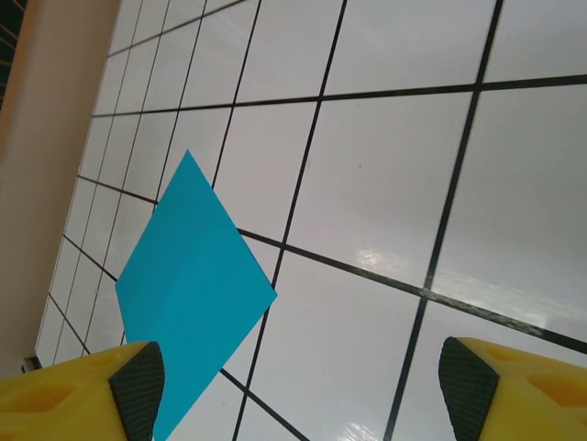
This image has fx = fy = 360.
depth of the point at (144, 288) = 0.366 m.
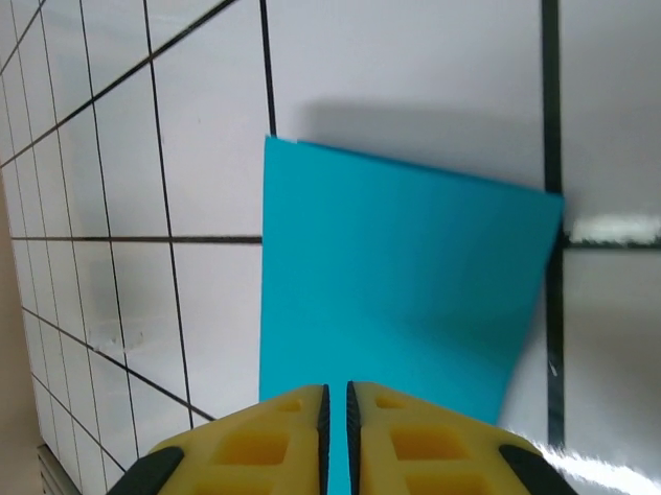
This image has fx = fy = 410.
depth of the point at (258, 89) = 0.165 m.
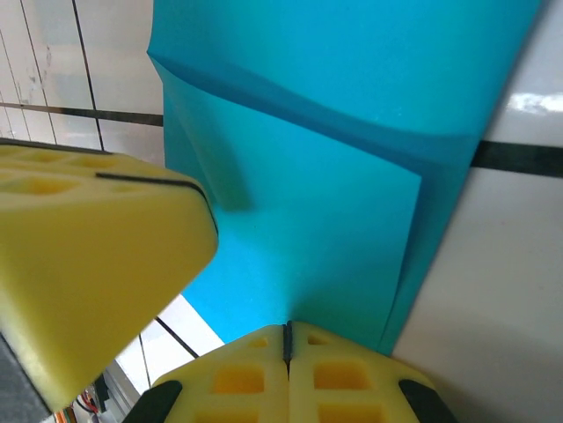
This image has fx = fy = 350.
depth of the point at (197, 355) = 0.151 m.
